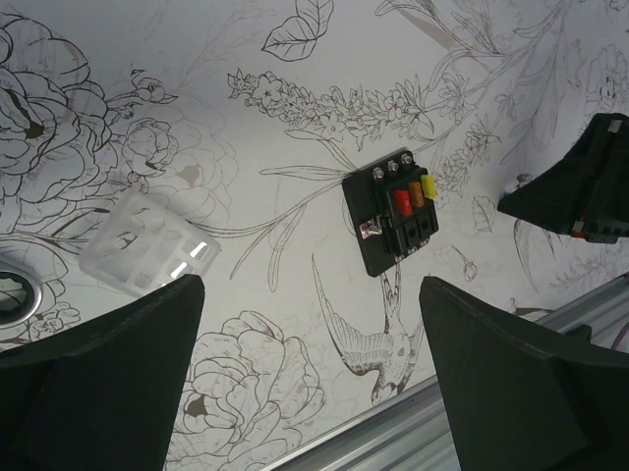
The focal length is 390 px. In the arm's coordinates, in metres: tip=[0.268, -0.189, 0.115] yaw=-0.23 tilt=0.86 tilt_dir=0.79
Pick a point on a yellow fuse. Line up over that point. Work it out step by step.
Yellow fuse: pixel (416, 193)
Spot straight below the gripper: (212, 239)
Gap right in the picture ≈ 0.147 m
Gap up in the picture ≈ 0.026 m
Picture right, in the arm's axes = (cos(yaw), sin(yaw)) = (cos(-0.23), sin(-0.23)) = (0.974, -0.228)
Picture up, in the arm's axes = (-sin(yaw), cos(yaw)) = (0.228, 0.974)
Move = gap right × picture right + gap up × picture up = 0.147 × (0.974, -0.228) + 0.026 × (0.228, 0.974) = (0.149, -0.008) m
Target = tip + move = (0.268, -0.189) + (0.149, -0.008) = (0.417, -0.197) m
Length of the move = √(0.149² + (-0.008)²) = 0.149 m
Already lined up (within 0.02 m)? 0.149 ≥ 0.02, so no
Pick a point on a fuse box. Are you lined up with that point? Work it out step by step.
Fuse box: pixel (389, 195)
Spot straight below the gripper: (212, 239)
Gap right in the picture ≈ 0.128 m
Gap up in the picture ≈ 0.025 m
Picture right, in the arm's axes = (cos(yaw), sin(yaw)) = (cos(-0.23), sin(-0.23)) = (0.974, -0.228)
Picture up, in the arm's axes = (-sin(yaw), cos(yaw)) = (0.228, 0.974)
Move = gap right × picture right + gap up × picture up = 0.128 × (0.974, -0.228) + 0.025 × (0.228, 0.974) = (0.130, -0.005) m
Target = tip + move = (0.268, -0.189) + (0.130, -0.005) = (0.398, -0.194) m
Length of the move = √(0.130² + (-0.005)²) = 0.130 m
Lined up (within 0.02 m)? 0.130 ≥ 0.02, so no
